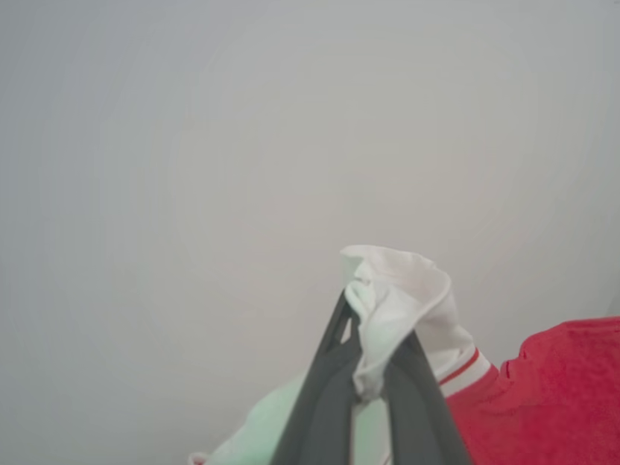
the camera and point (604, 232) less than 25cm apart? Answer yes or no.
no
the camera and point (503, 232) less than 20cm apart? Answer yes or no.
no
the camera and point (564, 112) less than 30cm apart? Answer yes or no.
no
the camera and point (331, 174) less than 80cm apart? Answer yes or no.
yes
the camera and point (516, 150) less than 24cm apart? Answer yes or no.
no
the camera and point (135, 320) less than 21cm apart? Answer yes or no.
no
